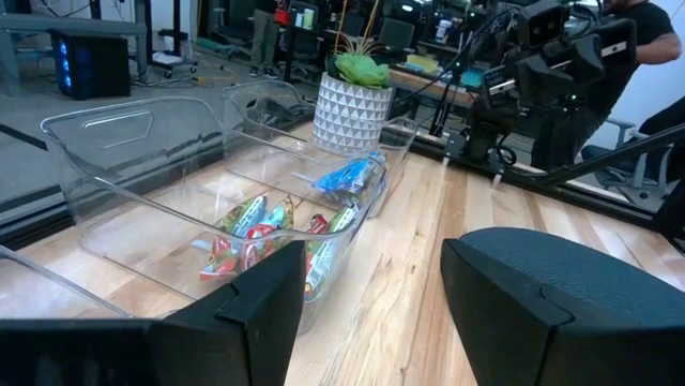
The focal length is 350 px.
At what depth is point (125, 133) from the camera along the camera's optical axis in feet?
1.103

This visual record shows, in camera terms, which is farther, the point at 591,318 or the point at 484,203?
the point at 484,203

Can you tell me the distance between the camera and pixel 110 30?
2898 mm

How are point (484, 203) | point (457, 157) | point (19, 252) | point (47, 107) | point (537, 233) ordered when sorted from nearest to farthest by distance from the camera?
1. point (19, 252)
2. point (537, 233)
3. point (484, 203)
4. point (457, 157)
5. point (47, 107)

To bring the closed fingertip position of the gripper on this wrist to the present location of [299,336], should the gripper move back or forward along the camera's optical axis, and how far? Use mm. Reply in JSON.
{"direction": "forward", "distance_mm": 161}

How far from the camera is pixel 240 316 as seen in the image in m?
0.061

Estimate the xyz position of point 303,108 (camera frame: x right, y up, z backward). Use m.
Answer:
(-0.091, 0.190, -0.752)

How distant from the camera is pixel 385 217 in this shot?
1.551 feet

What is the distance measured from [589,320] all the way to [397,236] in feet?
1.247

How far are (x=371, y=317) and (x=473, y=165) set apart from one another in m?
0.496

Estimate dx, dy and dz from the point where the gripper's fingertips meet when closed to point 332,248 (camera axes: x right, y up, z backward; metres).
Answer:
(-0.019, -0.019, -0.144)

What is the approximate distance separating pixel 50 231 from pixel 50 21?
137.15 inches

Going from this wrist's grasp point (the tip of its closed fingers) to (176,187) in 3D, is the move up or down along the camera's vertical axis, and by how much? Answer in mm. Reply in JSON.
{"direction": "up", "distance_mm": 30}

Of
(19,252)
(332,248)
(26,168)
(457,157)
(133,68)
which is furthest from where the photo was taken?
(133,68)

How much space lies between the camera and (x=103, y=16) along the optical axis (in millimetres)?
3370

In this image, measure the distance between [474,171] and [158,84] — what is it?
3.738 m

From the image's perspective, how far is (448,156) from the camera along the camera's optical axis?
0.718 meters

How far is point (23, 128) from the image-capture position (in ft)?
7.387

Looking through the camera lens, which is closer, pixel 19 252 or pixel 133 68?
pixel 19 252

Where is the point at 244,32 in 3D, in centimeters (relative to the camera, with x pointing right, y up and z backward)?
(-143.1, 232.7, -490.3)

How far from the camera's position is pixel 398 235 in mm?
437

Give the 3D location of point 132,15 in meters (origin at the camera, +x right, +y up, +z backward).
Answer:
(-2.099, 1.780, -3.377)

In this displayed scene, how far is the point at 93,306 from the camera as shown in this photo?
25.6 cm

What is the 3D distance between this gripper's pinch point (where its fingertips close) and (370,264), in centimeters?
27.0

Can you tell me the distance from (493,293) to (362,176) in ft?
1.344

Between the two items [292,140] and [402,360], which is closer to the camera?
[402,360]

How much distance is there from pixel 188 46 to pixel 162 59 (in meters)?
1.230
